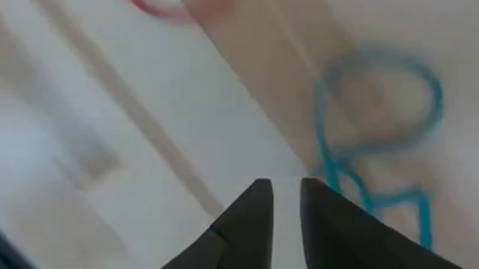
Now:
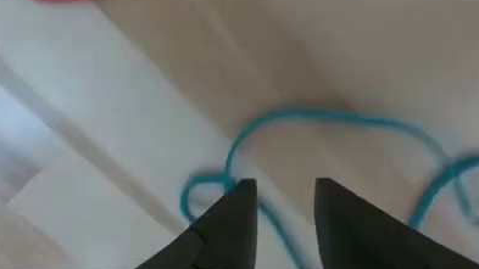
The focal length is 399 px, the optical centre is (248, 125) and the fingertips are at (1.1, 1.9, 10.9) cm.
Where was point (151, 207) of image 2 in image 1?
[212, 208]
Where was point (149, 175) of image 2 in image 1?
[216, 178]
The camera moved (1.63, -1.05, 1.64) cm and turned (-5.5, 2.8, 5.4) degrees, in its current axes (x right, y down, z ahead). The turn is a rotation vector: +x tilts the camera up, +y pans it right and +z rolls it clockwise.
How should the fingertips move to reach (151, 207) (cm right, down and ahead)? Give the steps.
In image 1: (212, 208)
Lens distortion: small
Without the rotation = (212, 208) rotated by (5.5, -2.8, -5.4) degrees = (199, 173)
Shift in x = 199 - 151 = 48 px
Pixels from centre = 199 - 248 = -49 px
Depth = (focal length * move right - pixels from centre * move ahead) / shift = (399 * 1.63 - (-49) * 1.64) / 48 = (650.37 - (-80.36)) / 48 = 730.73 / 48 = 15.2 cm
Right of the camera = (x - centre x) * depth / focal length = (151 - 248) * 15.2 / 399 = -3.7 cm
Down from the camera = (y - centre y) * depth / focal length = (207 - 125) * 15.2 / 399 = 3.1 cm
Offset = (right, down, depth) - fingertips = (-3.7, 3.1, 15.2) - (1.1, 1.9, 10.9) = (-4.8, 1.2, 4.3) cm
Between the fingers? no
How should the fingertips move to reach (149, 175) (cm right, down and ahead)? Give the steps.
In image 1: (216, 178)
Lens distortion: small
Without the rotation = (216, 178) rotated by (5.5, -2.8, -5.4) degrees = (200, 143)
Shift in x = 200 - 149 = 51 px
Pixels from centre = 200 - 248 = -48 px
Depth = (focal length * move right - pixels from centre * move ahead) / shift = (399 * 1.63 - (-48) * 1.64) / 51 = (650.37 - (-78.72)) / 51 = 729.09 / 51 = 14.3 cm
Right of the camera = (x - centre x) * depth / focal length = (149 - 248) * 14.3 / 399 = -3.5 cm
Down from the camera = (y - centre y) * depth / focal length = (175 - 125) * 14.3 / 399 = 1.8 cm
Offset = (right, down, depth) - fingertips = (-3.5, 1.8, 14.3) - (1.1, 1.9, 10.9) = (-4.6, -0.1, 3.4) cm
Between the fingers? no
